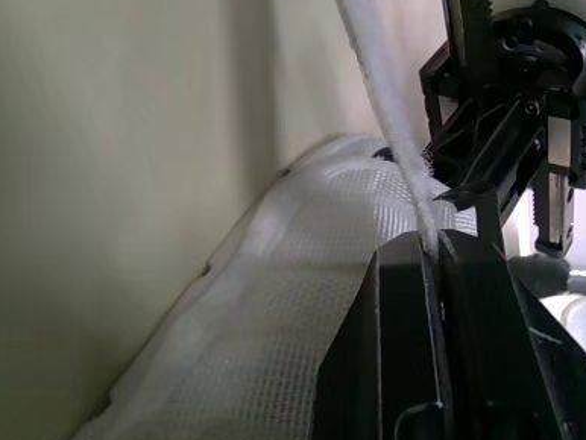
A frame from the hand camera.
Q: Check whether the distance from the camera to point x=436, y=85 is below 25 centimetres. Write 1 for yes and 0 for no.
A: 1
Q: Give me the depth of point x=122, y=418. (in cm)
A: 9.7 centimetres
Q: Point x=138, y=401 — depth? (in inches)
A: 3.9 inches
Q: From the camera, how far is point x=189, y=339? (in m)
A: 0.109 metres
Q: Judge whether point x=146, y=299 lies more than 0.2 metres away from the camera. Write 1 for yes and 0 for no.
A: 0
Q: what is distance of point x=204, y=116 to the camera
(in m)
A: 0.127 metres
